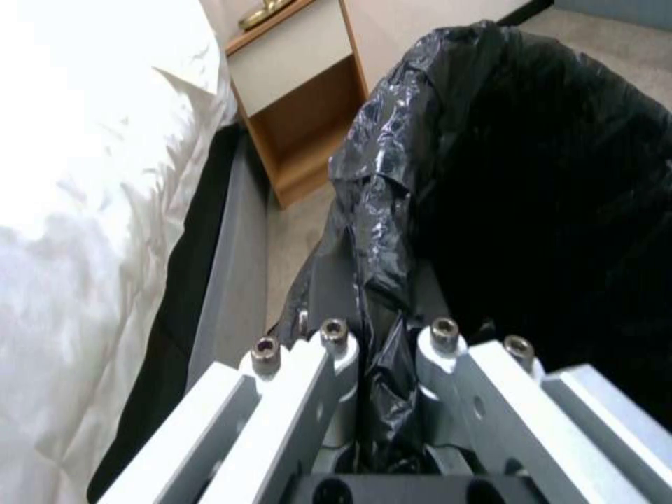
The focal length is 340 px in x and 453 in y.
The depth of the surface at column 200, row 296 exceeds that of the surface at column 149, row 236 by 212 mm.
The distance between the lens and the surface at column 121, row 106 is 530 mm.
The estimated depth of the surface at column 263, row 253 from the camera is 1039 mm.
